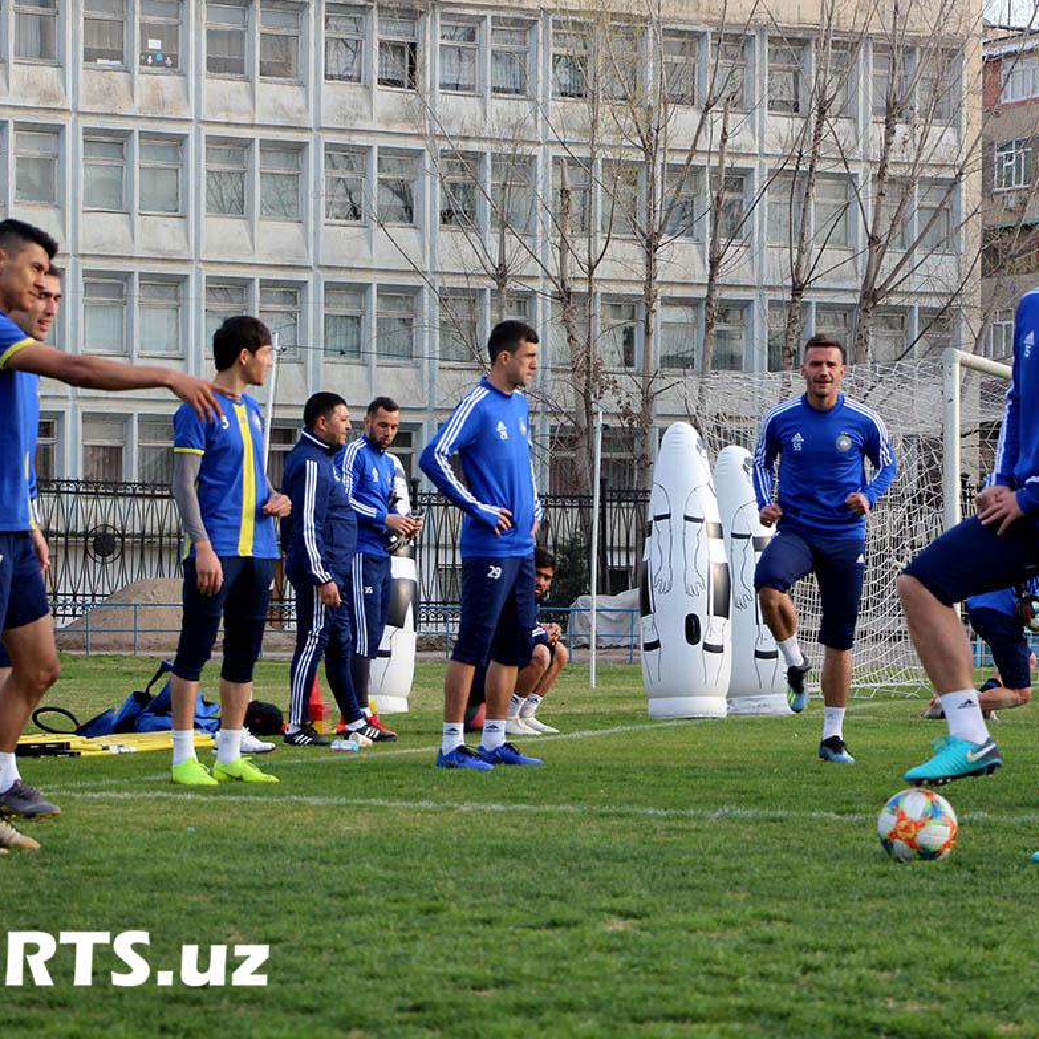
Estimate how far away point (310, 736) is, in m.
13.328
